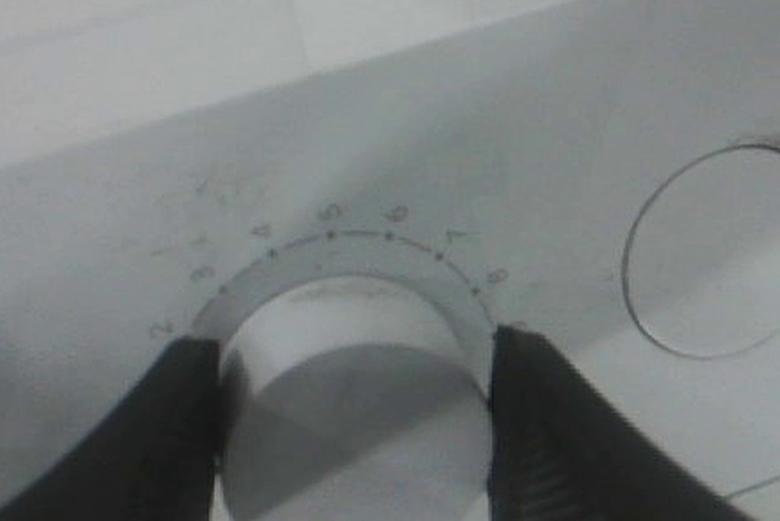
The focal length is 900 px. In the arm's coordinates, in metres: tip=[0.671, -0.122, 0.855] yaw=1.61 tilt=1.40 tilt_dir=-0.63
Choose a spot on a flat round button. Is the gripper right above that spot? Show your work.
Flat round button: at (728, 249)
Going straight down, the gripper lands at: (352, 404)
Error right in the image ≈ -0.008 m, after correcting for the viewing angle (in raw pixels, the point is right of the landing spot)
Error up in the image ≈ -0.011 m, after correcting for the viewing angle (in raw pixels, the point is above the landing spot)
Image right, in the arm's axes = (cos(yaw), sin(yaw)) = (cos(1.61), sin(1.61)) = (-0.039, 0.999)
Image up, in the arm's axes = (-sin(yaw), cos(yaw)) = (-0.999, -0.039)
Move = error right × image right + error up × image up = -0.008 × (-0.039, 0.999) + (-0.011) × (-0.999, -0.039) = (0.011, -0.008) m
Goal = tip + move = (0.671, -0.122) + (0.011, -0.008) = (0.682, -0.130) m
Length of the move = √(0.011² + (-0.008)²) = 0.014 m
Lined up (within 0.02 m)? 0.014 < 0.02, so yes
